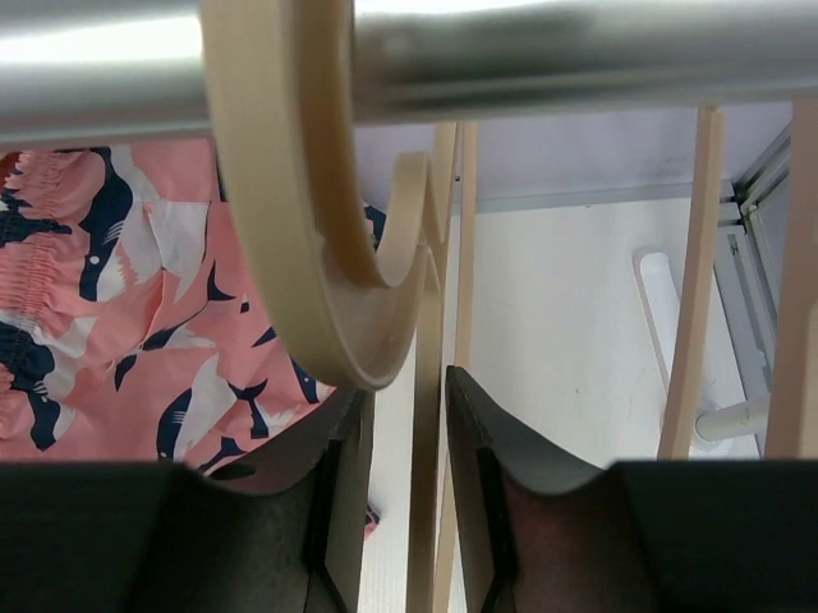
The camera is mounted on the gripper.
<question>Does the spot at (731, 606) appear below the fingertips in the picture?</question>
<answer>Yes.</answer>
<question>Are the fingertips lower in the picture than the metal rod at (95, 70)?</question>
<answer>Yes.</answer>
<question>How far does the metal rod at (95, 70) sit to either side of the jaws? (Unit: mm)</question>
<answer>Estimate: 31 mm to the left.</answer>
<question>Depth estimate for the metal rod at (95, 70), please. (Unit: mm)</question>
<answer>Somewhere near 51 mm.</answer>
